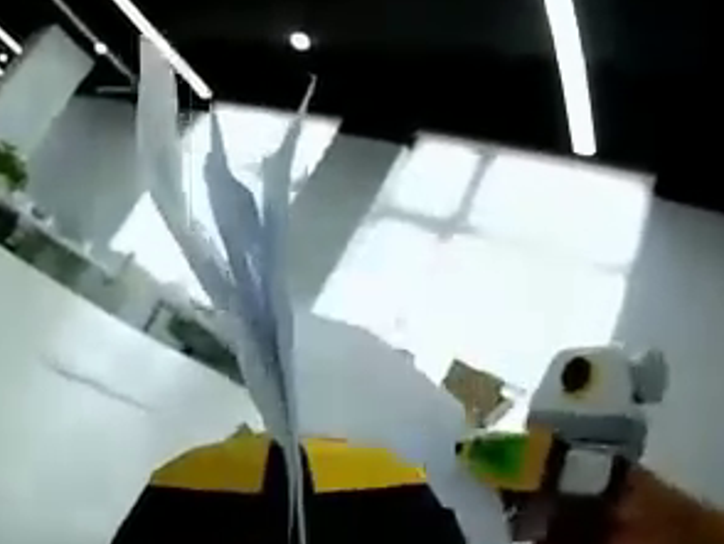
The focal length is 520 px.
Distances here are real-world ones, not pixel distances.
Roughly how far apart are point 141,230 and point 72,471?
450.8cm

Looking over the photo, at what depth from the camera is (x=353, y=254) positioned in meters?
3.378

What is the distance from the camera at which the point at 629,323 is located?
2.478m

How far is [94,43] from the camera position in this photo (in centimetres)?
474.7

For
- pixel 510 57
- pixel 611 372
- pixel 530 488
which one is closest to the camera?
pixel 530 488

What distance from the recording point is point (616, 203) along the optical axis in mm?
2800

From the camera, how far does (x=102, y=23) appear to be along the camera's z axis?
4716 mm

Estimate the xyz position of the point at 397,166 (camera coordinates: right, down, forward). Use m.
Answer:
(0.258, -0.731, 3.579)

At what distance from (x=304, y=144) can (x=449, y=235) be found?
153.8 centimetres

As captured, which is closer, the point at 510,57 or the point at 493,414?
the point at 493,414

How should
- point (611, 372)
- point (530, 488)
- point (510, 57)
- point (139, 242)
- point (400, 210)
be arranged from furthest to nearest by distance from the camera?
1. point (139, 242)
2. point (400, 210)
3. point (510, 57)
4. point (611, 372)
5. point (530, 488)

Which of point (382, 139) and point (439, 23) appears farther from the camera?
point (382, 139)

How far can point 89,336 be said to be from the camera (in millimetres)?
681

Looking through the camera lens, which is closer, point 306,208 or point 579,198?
point 579,198

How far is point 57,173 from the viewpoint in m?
5.596

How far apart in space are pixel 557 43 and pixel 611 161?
3.929 feet

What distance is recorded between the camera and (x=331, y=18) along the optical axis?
328.1 centimetres

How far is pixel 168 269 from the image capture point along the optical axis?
398.4 centimetres

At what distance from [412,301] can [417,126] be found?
138.0cm

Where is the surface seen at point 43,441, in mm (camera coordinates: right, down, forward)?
(-179, 108, 252)

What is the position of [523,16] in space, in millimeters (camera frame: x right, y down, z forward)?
(955, -1375, 2558)

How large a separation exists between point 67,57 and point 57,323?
5.652 metres

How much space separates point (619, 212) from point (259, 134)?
9.993 ft
